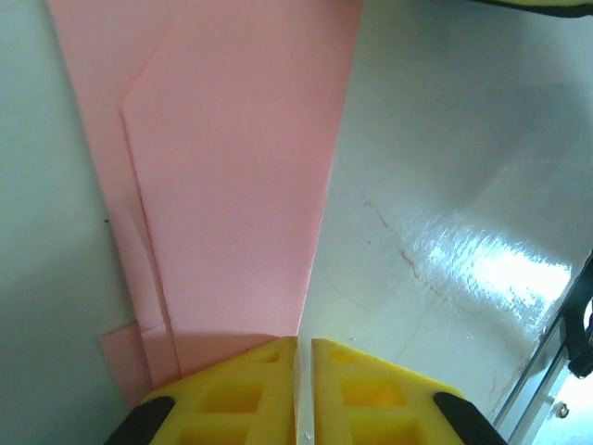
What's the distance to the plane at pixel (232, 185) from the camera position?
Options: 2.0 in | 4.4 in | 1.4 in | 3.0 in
3.0 in
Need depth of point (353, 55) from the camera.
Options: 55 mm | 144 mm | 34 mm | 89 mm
89 mm
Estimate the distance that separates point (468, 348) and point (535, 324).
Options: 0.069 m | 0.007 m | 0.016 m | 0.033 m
0.069 m
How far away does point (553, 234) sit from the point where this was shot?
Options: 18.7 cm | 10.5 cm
18.7 cm
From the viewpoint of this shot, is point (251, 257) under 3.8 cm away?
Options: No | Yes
No
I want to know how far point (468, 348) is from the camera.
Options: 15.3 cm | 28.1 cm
15.3 cm
